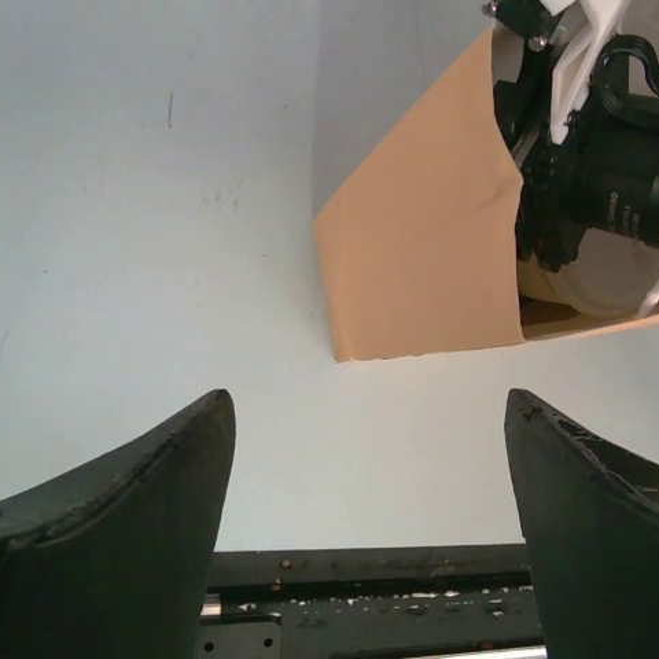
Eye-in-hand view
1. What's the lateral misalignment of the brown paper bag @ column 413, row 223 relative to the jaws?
Right by 2.0 centimeters
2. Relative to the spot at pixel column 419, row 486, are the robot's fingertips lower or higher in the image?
Higher
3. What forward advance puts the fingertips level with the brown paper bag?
~13.4 centimeters
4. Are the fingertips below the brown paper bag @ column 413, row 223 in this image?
Yes
